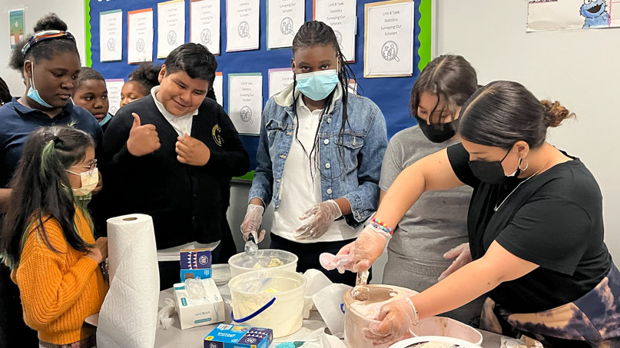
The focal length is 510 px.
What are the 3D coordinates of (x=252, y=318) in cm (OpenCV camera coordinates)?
(-16, 40, 140)

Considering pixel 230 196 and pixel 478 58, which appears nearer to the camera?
pixel 478 58

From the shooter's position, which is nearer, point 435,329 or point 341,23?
point 435,329

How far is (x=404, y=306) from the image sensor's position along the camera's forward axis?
1162 mm

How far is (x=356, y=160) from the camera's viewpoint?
2009 millimetres

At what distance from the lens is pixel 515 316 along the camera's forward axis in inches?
51.4

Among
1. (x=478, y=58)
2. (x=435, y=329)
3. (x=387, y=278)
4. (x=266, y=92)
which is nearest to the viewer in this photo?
(x=435, y=329)

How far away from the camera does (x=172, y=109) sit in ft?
6.82

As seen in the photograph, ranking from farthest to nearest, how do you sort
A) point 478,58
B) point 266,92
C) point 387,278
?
point 266,92 > point 478,58 > point 387,278

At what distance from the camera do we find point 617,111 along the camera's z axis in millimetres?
1867

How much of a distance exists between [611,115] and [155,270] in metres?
1.68

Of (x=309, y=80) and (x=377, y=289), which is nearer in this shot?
(x=377, y=289)

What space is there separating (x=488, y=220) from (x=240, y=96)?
70.5 inches

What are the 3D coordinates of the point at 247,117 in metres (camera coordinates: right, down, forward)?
(-0.34, -0.31, 2.82)

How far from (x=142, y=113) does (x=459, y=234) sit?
1.32 metres

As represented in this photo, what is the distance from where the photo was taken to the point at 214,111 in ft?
7.46

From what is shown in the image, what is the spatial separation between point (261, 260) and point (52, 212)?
2.18 ft

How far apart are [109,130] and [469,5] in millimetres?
1557

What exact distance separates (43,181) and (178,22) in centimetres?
176

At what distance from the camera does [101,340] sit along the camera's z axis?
145 centimetres

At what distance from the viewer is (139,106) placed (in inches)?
82.8

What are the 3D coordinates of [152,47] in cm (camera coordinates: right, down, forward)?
(-98, -79, 318)

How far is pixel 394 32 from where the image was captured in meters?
2.27
